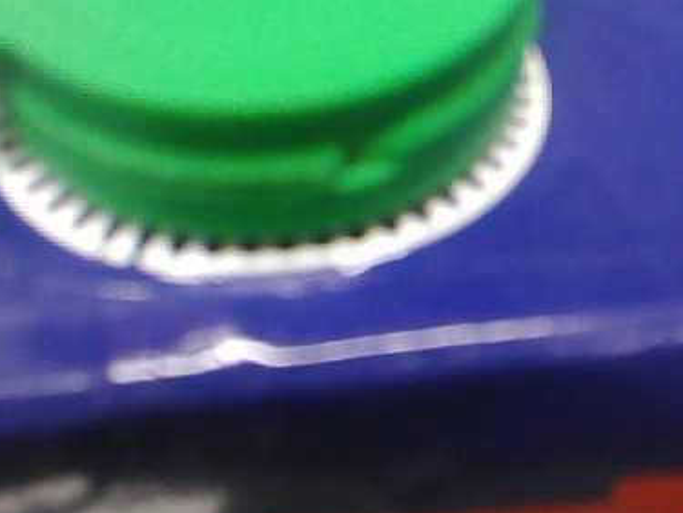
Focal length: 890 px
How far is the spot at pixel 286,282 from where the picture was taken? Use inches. 2.9 inches, roughly.
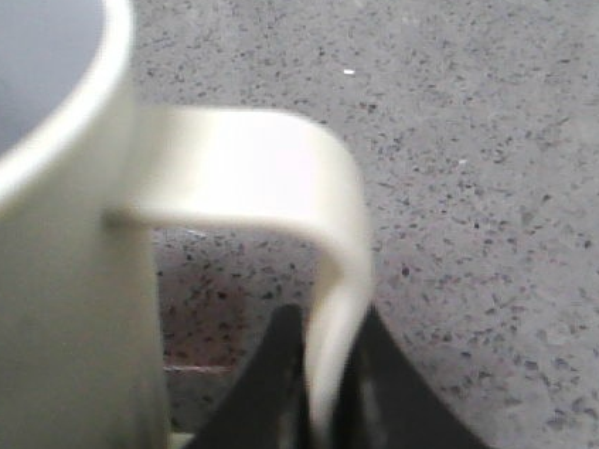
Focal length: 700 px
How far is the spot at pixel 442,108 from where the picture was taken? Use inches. 8.7 inches, roughly.
